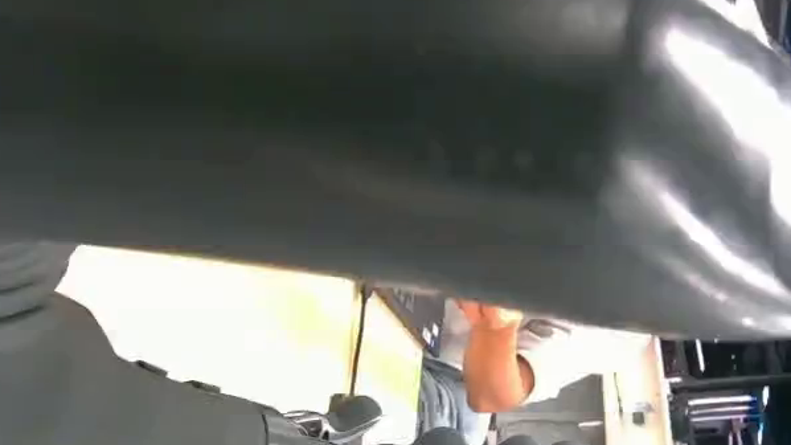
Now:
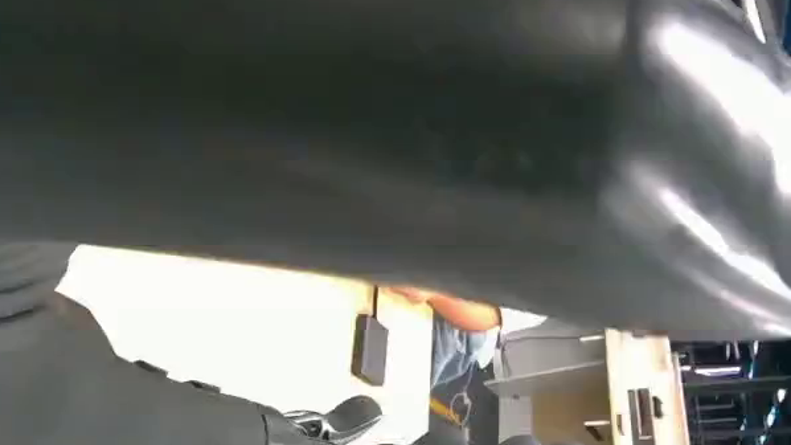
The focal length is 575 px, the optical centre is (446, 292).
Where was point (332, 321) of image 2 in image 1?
[303, 398]
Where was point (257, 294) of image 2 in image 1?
[216, 365]
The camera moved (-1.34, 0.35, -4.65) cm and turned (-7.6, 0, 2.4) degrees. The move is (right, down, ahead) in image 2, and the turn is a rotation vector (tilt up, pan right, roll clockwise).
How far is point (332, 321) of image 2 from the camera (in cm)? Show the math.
Match in image 1: (303, 398)
Lens distortion: small
Corrected for the turn = (303, 398) rotated by (7.6, 0, -2.4) degrees = (308, 326)
Disparity in x = 308 - 332 = -24 px
Pixels from centre = 308 - 446 = -138 px
Depth = (focal length * move right - pixels from centre * move ahead) / disparity = (575 * (-1.34) - (-138) * (-4.65)) / (-24) = (-770.5 - 641.7) / (-24) = -1412.2 / (-24) = 58.8 cm
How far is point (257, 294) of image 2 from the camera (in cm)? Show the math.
Match in image 1: (216, 365)
Lens distortion: small
Corrected for the turn = (216, 365) rotated by (7.6, 0, -2.4) degrees = (220, 298)
Disparity in x = 220 - 257 = -37 px
Pixels from centre = 220 - 446 = -226 px
Depth = (focal length * move right - pixels from centre * move ahead) / disparity = (575 * (-1.34) - (-226) * (-4.65)) / (-37) = (-770.5 - 1050.9) / (-37) = -1821.4 / (-37) = 49.2 cm
